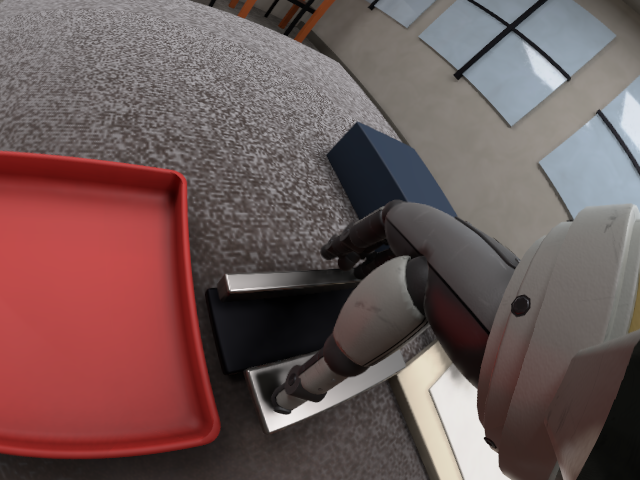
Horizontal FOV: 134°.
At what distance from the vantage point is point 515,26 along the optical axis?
1.95m

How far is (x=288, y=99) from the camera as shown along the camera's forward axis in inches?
13.80

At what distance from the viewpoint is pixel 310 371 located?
3.82 inches

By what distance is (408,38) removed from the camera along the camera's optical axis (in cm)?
310.1

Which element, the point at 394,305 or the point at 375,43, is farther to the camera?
the point at 375,43

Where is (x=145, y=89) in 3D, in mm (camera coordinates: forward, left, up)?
(195, 166, 143)

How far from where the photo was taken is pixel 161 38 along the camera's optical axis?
0.829 feet

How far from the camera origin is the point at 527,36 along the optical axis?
189.0 centimetres

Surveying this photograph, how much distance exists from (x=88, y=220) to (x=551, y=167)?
323.5 cm

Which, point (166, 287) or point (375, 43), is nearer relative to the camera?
point (166, 287)

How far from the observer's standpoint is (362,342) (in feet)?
0.26

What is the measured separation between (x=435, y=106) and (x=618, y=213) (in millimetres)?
3691

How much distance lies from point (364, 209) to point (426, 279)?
0.22 m

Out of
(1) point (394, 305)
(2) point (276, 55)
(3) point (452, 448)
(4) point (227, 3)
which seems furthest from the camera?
(4) point (227, 3)

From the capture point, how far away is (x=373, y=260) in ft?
0.58

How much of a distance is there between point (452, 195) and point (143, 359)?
10.939 ft

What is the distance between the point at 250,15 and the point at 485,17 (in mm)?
3652

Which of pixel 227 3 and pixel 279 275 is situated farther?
pixel 227 3

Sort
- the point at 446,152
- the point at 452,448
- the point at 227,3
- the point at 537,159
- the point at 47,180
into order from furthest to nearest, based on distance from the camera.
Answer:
the point at 227,3
the point at 446,152
the point at 537,159
the point at 452,448
the point at 47,180

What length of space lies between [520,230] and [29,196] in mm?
3238

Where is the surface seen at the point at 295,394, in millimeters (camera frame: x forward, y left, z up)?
(99, 10, -63)

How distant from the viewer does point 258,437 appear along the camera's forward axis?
0.12 m

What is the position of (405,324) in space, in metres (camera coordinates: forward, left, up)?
(0.073, -0.025, -0.024)
